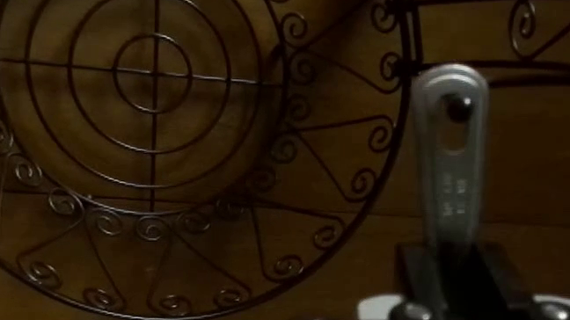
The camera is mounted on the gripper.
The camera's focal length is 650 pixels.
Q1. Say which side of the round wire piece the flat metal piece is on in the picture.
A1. To its right

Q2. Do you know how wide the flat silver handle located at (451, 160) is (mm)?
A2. About 16 mm.

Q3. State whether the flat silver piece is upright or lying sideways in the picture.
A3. It appears upright in the picture.

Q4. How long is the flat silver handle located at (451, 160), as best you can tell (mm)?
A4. I'd say 44 mm.

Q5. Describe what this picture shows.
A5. A dimly lit view of a dark, round wire rack with curled scrolls against a brown wood-like surface, with a flat silver piece with a hole in it on the right.

